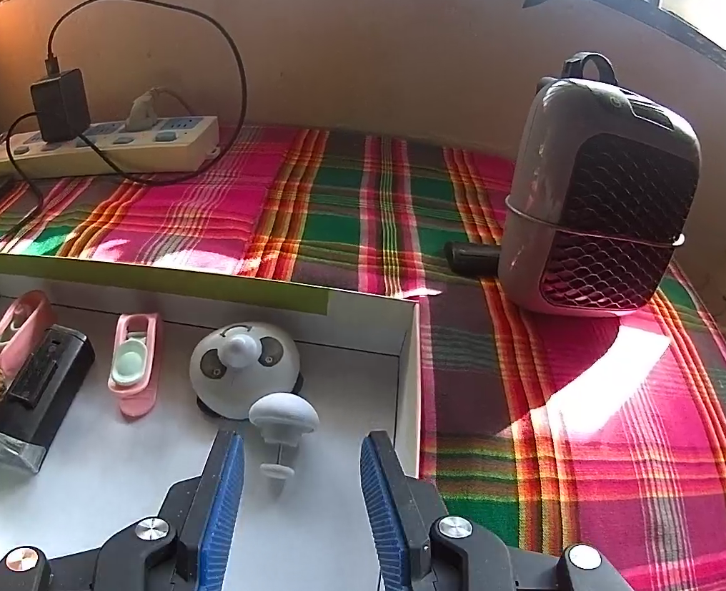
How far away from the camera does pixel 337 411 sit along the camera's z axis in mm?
177

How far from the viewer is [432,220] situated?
310 millimetres

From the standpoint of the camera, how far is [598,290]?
220mm

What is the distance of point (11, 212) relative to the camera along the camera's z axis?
0.278 metres

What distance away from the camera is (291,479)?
15.2cm

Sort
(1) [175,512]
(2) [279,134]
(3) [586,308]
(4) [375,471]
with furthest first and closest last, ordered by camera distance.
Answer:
(2) [279,134] → (3) [586,308] → (4) [375,471] → (1) [175,512]

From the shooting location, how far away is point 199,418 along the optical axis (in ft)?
0.542

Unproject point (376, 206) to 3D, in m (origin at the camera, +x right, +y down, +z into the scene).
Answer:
(0.011, -0.064, 0.315)

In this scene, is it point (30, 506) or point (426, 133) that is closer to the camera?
point (30, 506)

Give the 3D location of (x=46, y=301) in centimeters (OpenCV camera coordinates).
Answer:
(-15.8, 0.0, 18.0)

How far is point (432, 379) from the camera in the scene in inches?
7.88

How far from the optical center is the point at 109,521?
125 millimetres

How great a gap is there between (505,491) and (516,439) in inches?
1.06

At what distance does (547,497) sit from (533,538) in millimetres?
19

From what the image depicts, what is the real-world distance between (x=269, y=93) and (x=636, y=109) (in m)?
0.345

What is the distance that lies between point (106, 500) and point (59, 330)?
81 mm

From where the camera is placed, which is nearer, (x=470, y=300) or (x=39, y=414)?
(x=39, y=414)

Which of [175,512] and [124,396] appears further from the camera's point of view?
[124,396]

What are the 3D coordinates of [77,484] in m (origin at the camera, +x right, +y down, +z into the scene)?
(-0.109, 0.073, 0.133)

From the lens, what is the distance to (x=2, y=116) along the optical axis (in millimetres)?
394

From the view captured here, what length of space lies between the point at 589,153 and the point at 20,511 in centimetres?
28.8

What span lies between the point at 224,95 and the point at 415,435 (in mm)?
401

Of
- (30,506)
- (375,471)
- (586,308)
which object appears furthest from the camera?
(586,308)
